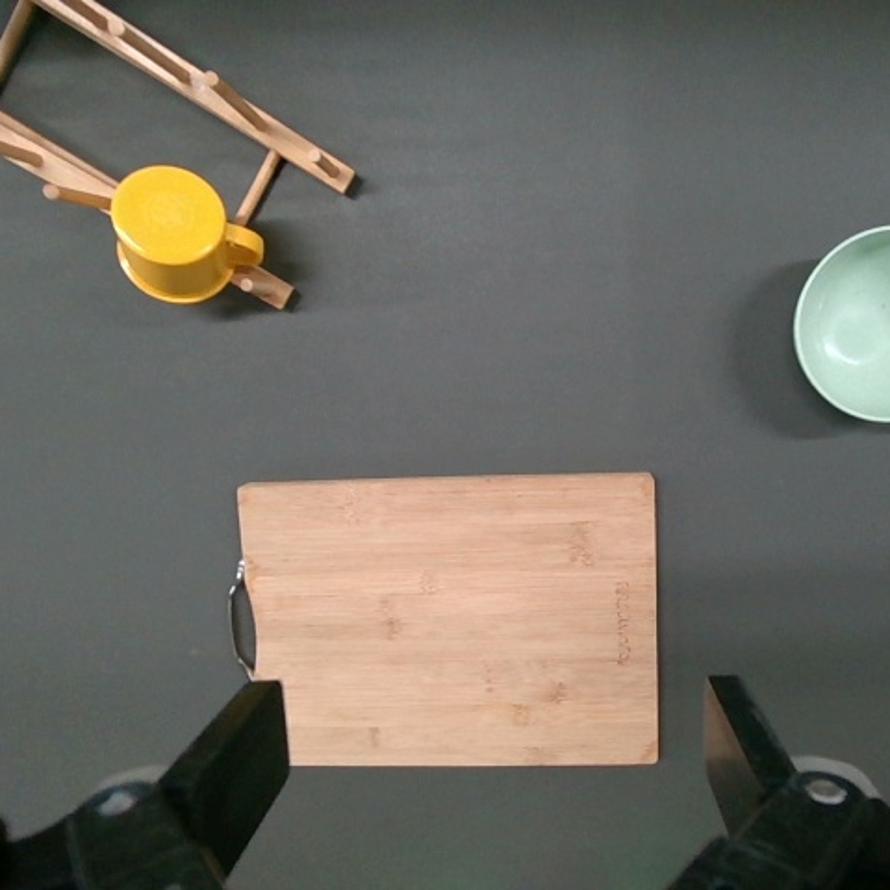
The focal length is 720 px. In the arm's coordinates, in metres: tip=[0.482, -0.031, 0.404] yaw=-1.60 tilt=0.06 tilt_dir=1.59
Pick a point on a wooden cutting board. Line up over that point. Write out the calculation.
Wooden cutting board: pixel (449, 622)
Going straight down, the gripper lands at: (559, 486)
Error right in the image ≈ -0.090 m
Error up in the image ≈ -0.109 m
Image right, in the arm's axes = (cos(yaw), sin(yaw)) = (cos(-1.60), sin(-1.60)) = (-0.029, -1.000)
Image up, in the arm's axes = (-sin(yaw), cos(yaw)) = (1.000, -0.029)
Move = error right × image right + error up × image up = -0.090 × (-0.029, -1.000) + (-0.109) × (1.000, -0.029) = (-0.106, 0.093) m
New position = tip + move = (0.482, -0.031) + (-0.106, 0.093) = (0.376, 0.062) m
Length of the move = √((-0.106)² + 0.093²) = 0.141 m
Already lined up (within 0.02 m)? 0.141 ≥ 0.02, so no
